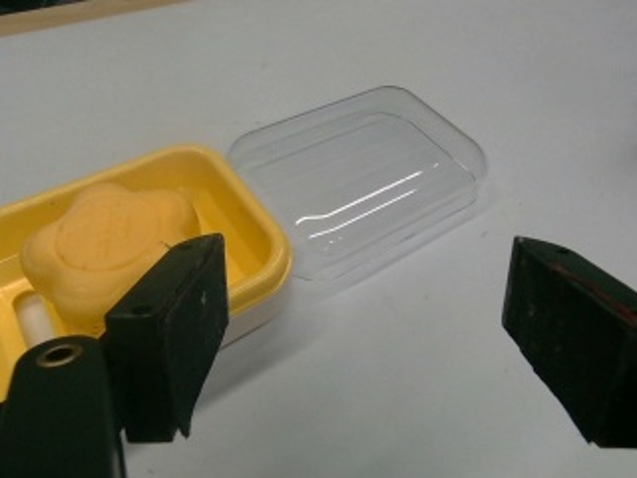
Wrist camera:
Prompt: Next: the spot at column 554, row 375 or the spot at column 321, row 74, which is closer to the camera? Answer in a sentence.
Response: It's the spot at column 554, row 375.

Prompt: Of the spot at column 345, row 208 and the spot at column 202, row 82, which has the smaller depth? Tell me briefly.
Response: Looks like the spot at column 345, row 208.

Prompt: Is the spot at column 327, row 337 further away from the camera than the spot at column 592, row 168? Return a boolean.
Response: false

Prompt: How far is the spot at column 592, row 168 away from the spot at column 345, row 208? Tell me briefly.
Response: About 21.8 centimeters.

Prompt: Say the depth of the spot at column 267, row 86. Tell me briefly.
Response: 39.5 centimeters.

